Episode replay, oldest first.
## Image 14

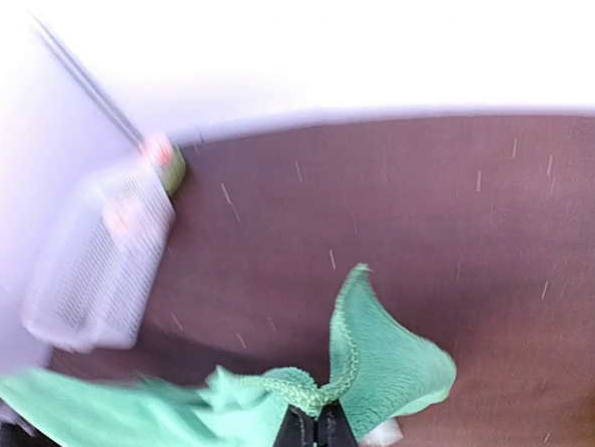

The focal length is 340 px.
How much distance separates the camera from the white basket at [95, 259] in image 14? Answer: About 64.3 cm.
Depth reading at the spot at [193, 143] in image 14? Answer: About 77.0 cm.
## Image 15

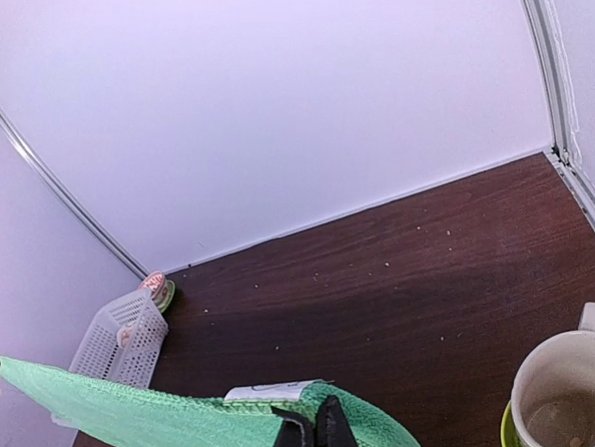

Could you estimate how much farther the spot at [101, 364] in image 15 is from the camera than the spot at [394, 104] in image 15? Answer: About 17.4 cm.
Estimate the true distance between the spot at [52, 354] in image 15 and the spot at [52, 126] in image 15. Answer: About 61.0 cm.
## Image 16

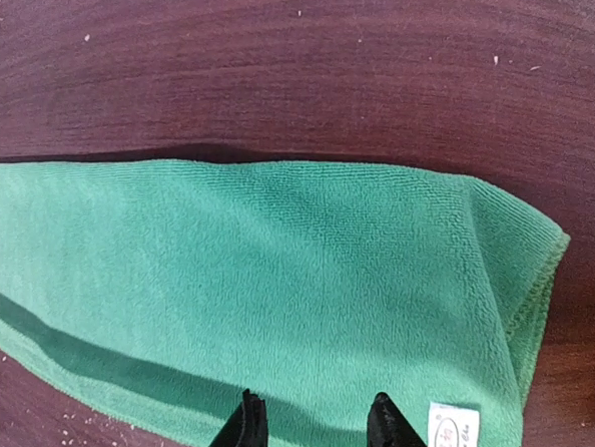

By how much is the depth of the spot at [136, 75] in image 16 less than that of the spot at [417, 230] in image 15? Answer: 37.2 cm.
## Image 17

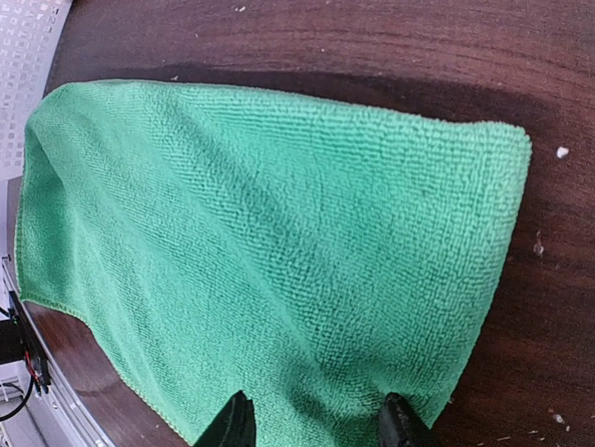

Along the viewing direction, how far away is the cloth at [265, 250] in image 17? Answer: About 9.6 cm.
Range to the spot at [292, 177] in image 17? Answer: About 9.1 cm.
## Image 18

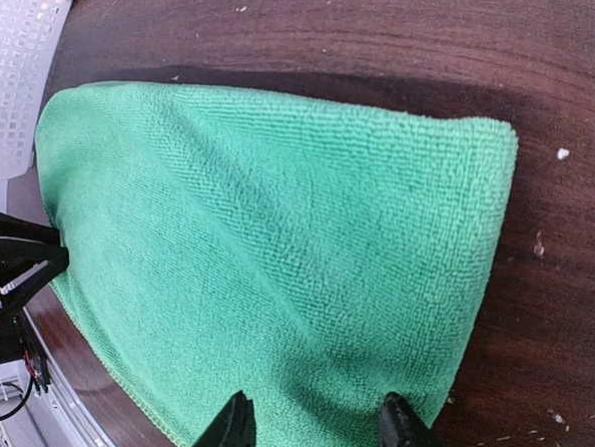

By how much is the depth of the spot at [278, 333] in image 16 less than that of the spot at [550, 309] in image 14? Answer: 14.6 cm.
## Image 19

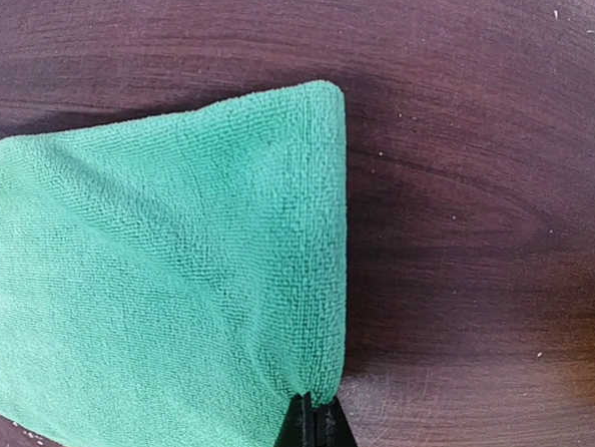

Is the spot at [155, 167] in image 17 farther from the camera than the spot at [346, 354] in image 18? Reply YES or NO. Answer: YES.
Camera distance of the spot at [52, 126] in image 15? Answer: About 72.5 cm.
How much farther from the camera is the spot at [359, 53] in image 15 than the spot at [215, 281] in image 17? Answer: 38.7 cm.
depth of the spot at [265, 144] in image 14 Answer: About 64.7 cm.
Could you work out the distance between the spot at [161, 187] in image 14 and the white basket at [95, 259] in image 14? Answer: About 24.3 cm.
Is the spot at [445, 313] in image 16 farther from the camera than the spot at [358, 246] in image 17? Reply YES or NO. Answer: YES.
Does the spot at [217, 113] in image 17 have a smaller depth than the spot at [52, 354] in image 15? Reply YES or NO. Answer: YES.
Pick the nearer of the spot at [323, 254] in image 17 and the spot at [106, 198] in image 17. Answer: The spot at [323, 254] in image 17.
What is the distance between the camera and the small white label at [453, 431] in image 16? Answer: About 11.9 cm.
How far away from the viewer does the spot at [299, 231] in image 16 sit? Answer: About 14.4 cm.
